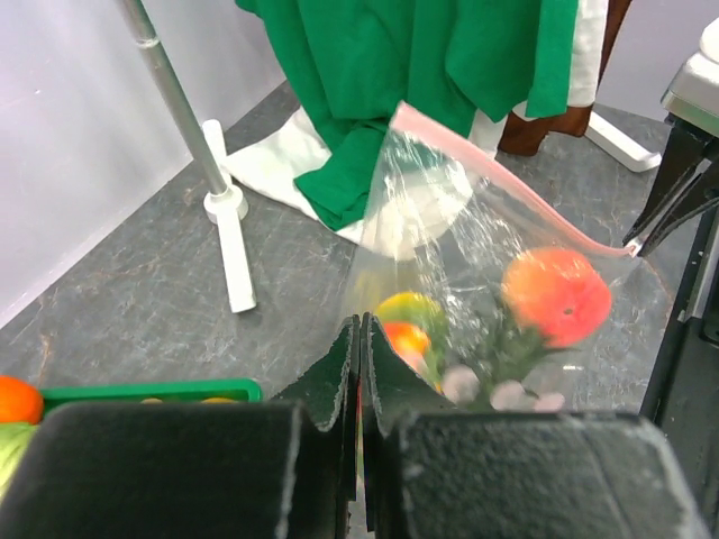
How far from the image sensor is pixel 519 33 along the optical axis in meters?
0.383

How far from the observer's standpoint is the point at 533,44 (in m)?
0.386

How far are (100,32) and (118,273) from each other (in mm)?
305

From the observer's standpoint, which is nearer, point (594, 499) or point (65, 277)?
point (594, 499)

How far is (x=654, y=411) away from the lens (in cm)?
45.6

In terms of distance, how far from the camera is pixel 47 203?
1.852 ft

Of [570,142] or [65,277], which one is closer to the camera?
[65,277]

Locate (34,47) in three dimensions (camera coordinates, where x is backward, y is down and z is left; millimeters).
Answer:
(-487, -250, 371)

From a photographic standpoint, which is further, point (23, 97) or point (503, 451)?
point (23, 97)

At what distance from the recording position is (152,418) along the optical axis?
0.110 feet

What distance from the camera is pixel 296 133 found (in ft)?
2.342

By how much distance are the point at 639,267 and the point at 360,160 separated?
0.383 metres

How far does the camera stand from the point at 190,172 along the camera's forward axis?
2.287ft

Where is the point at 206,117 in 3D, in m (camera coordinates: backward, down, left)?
(-0.720, -0.254, 0.263)

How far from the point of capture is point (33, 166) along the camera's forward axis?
532 millimetres

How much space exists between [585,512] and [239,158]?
0.687m

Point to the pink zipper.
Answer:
(510, 179)

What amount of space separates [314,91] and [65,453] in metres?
0.638
